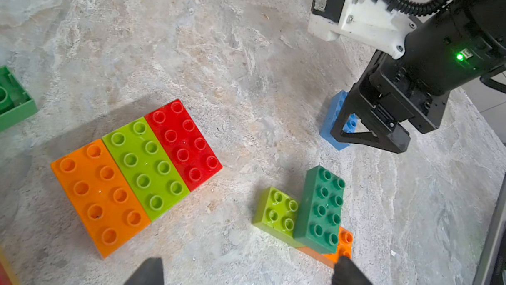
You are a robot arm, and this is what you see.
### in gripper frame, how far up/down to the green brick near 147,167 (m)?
down: 0.033

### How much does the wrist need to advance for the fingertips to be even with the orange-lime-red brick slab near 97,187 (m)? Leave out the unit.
0.072

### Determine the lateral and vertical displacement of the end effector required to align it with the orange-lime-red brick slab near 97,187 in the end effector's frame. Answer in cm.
left: 9.4 / down: 3.3

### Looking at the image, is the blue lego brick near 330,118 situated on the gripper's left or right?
right

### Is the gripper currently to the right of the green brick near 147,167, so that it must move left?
yes

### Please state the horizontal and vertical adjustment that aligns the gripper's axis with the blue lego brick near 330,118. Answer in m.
right: 0.094 / down: 0.070

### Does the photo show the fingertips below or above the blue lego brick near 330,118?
below

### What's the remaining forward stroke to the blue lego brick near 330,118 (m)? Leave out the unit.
0.220

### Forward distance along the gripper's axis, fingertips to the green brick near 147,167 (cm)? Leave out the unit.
9.2

